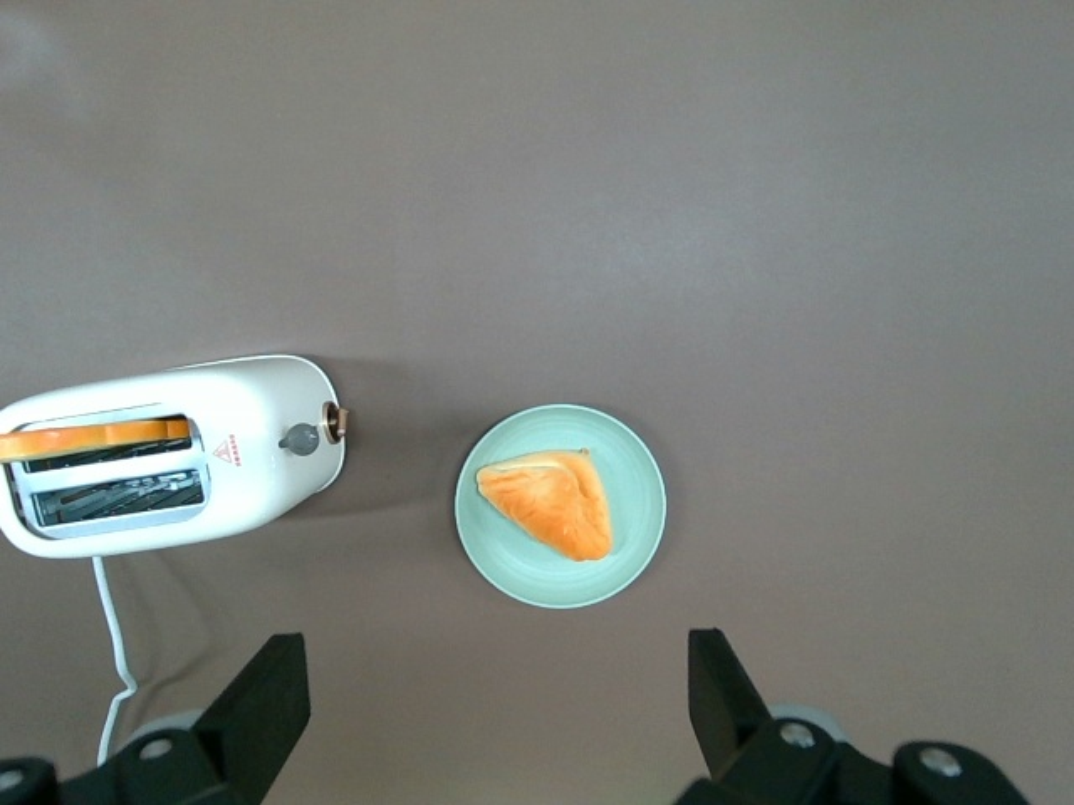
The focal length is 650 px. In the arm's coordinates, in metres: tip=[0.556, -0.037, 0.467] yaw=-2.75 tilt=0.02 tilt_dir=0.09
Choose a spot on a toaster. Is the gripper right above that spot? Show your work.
Toaster: pixel (255, 448)
Going straight down, the gripper lands at: (548, 400)
Offset right in the picture ≈ -0.209 m
Offset up in the picture ≈ -0.012 m
Picture right, in the arm's axes = (cos(yaw), sin(yaw)) = (cos(-2.75), sin(-2.75)) = (-0.924, -0.382)
Picture up, in the arm's axes = (-sin(yaw), cos(yaw)) = (0.382, -0.924)
Move = offset right * picture right + offset up * picture up = -0.209 * (-0.924, -0.382) + (-0.012) * (0.382, -0.924) = (0.189, 0.091) m
New position = tip + move = (0.556, -0.037) + (0.189, 0.091) = (0.745, 0.054) m
Distance to move = sqrt(0.189^2 + 0.091^2) = 0.210 m
Lined up (within 0.02 m)? 0.210 >= 0.02, so no
